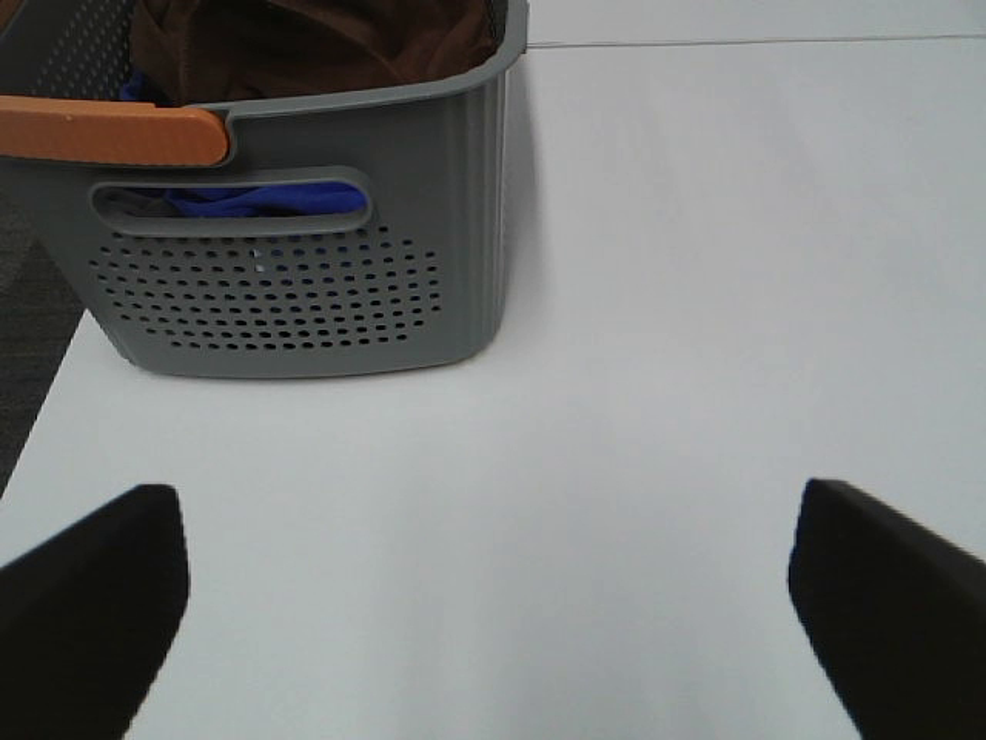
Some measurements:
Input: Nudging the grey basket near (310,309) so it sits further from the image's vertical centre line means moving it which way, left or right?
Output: left
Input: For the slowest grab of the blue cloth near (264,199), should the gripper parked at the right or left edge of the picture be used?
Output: right
